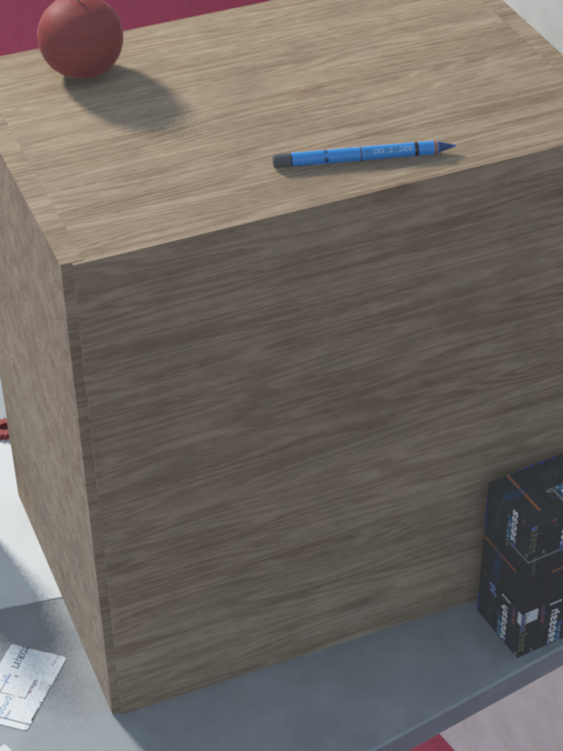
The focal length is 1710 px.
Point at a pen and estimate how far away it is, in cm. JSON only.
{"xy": [359, 153], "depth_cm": 126.2}
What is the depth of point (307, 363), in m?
1.31
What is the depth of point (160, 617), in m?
1.42
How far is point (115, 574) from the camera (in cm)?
137.1
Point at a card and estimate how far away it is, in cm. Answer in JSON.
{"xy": [25, 683], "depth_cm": 150.6}
